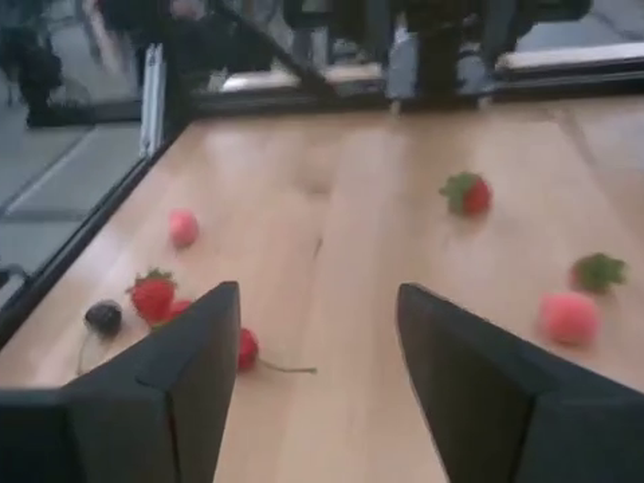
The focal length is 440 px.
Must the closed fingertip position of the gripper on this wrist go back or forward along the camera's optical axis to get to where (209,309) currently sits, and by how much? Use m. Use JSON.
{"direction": "back", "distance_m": 0.024}

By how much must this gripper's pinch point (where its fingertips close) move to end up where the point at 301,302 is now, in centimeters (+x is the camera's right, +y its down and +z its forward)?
(-1.6, 2.7, 21.8)

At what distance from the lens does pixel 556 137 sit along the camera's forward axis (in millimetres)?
491

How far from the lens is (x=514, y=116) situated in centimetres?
54.1

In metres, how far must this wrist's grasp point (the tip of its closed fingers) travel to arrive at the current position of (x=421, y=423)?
0.17

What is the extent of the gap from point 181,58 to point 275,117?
158 millimetres

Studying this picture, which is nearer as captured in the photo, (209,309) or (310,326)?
(209,309)

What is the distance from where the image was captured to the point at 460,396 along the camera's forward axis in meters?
0.08

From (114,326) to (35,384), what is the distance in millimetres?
64

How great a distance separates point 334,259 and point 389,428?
15.1 cm

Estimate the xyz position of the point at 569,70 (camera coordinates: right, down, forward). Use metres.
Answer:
(0.318, -0.222, 0.591)

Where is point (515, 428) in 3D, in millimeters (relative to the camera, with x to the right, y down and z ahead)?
(28, 27, 66)

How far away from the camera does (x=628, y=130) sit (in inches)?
19.11

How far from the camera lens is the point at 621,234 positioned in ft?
1.17

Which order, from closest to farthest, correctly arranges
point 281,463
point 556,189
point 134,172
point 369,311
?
1. point 281,463
2. point 369,311
3. point 556,189
4. point 134,172

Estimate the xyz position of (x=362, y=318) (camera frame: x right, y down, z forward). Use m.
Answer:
(0.028, 0.054, 0.309)

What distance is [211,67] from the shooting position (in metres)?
0.63

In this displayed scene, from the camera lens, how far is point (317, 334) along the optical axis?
0.30 meters

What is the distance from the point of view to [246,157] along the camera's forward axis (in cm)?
53.2

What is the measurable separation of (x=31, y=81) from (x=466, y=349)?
32.03 inches

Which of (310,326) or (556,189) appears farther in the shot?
(556,189)

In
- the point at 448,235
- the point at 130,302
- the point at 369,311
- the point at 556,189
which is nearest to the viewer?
the point at 369,311

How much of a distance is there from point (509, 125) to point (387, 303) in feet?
1.05

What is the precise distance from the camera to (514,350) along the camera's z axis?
0.244 feet

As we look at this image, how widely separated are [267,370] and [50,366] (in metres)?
0.16

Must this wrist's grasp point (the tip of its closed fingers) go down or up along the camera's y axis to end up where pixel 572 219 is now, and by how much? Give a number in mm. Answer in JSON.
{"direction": "up", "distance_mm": 37}

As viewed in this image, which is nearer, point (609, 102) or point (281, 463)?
point (281, 463)
